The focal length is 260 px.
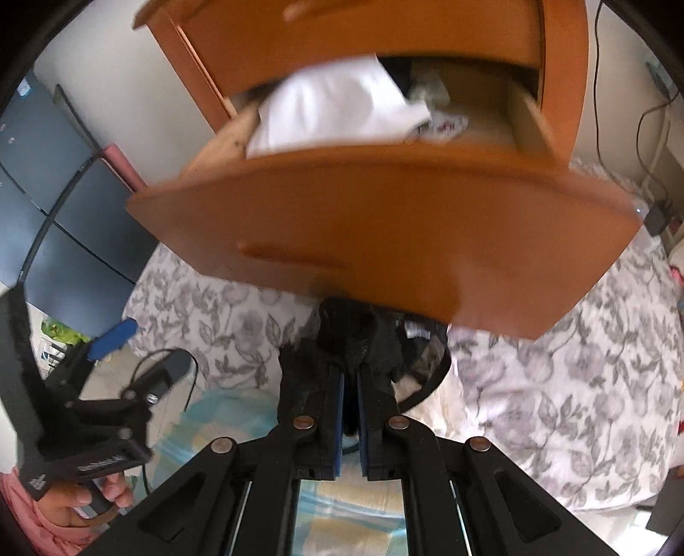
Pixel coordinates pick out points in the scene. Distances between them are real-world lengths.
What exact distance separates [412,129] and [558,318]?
0.677ft

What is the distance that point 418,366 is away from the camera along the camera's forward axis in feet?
0.651

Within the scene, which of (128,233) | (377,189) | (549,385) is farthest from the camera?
(128,233)

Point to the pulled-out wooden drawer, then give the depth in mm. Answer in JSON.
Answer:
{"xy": [385, 240], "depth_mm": 131}

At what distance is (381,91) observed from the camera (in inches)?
7.83

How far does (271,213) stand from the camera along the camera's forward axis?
0.458 ft

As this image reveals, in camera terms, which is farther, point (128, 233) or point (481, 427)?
point (128, 233)

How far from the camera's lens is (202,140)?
797 millimetres

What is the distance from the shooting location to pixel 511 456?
8.69 inches

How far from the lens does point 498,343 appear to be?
0.288 metres

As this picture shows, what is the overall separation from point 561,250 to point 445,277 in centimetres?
6.9

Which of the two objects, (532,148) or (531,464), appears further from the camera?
(531,464)

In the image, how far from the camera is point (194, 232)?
0.194 meters

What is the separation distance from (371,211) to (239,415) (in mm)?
202

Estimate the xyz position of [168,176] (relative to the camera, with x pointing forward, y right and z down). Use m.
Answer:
(1.061, -0.969, -0.681)

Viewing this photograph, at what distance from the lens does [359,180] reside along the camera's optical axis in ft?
0.326

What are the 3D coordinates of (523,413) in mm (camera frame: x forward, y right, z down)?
(240, 210, 133)

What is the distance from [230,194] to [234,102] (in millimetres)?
278
